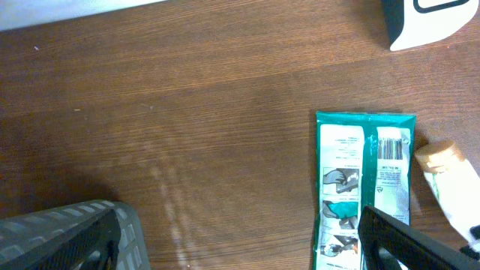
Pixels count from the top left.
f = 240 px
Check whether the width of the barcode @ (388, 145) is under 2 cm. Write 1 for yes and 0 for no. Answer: 0
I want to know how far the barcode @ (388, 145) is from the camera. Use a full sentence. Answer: The barcode @ (388, 145) is at a depth of 35 cm.
